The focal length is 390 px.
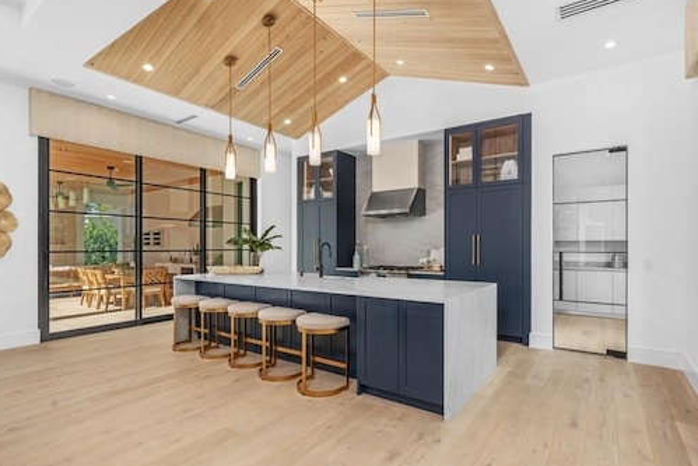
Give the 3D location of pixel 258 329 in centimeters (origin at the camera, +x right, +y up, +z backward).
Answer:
(-100, -108, -436)

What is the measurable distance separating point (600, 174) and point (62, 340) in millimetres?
6709

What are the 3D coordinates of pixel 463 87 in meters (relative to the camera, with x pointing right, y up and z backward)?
(1.47, 1.85, -5.07)

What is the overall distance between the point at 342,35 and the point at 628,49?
2888mm

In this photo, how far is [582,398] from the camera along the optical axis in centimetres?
298

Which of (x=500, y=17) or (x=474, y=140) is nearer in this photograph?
(x=500, y=17)

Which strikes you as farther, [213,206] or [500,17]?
[213,206]

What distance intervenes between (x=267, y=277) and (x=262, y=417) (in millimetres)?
1921

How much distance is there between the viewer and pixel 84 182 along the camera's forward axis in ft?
18.2

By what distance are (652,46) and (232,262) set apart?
6681 mm

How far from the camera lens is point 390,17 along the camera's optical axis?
3.80m

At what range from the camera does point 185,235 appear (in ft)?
21.7

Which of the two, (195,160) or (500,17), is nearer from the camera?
(500,17)

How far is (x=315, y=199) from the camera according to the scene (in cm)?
685

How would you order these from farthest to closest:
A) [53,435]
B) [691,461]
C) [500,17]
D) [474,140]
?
[474,140] > [500,17] > [53,435] > [691,461]

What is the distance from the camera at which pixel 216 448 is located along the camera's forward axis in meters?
2.32

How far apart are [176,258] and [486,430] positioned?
18.0ft

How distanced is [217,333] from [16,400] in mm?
1814

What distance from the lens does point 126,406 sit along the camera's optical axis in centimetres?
296

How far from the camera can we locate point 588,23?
134 inches

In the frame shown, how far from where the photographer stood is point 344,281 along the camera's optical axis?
3.74m

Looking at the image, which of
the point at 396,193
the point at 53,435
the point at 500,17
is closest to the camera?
the point at 53,435

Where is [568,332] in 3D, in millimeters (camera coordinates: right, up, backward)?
(2495, -1131, -4346)
